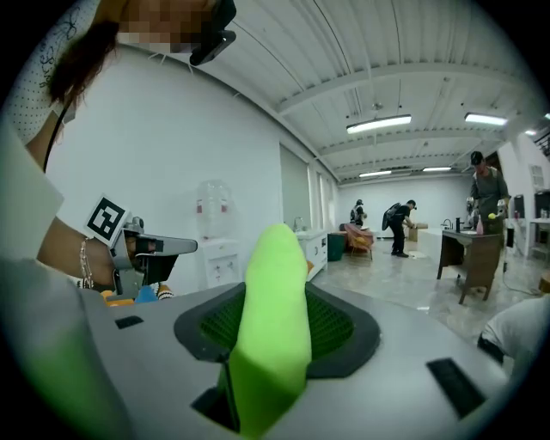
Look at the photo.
What's the depth to the point at column 325, row 125?
Roughly 2.24 metres.
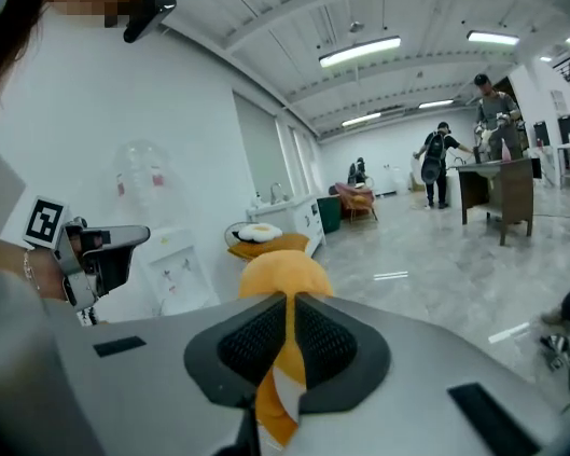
What's the depth to the point at column 216, row 267?
Roughly 1.23 metres.
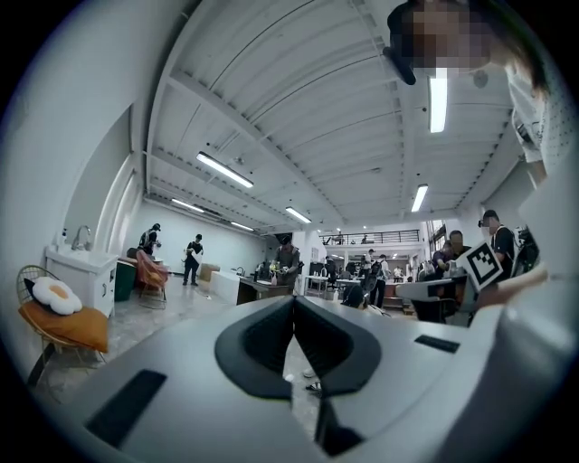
What's the depth to the point at column 189, row 314?
Roughly 1.77 metres.
